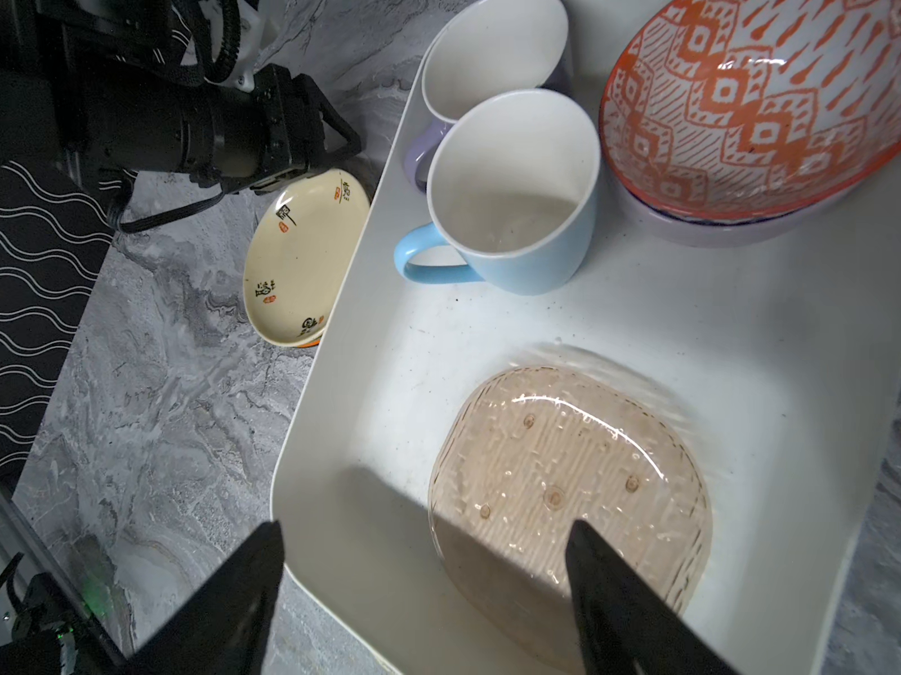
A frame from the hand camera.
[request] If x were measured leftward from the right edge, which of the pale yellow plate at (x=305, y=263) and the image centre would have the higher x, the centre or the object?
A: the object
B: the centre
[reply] A: the object
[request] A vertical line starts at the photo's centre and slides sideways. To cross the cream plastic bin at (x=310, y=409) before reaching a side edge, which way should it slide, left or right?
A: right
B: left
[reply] B: left
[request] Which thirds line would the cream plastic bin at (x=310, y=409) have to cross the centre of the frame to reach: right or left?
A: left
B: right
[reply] B: right
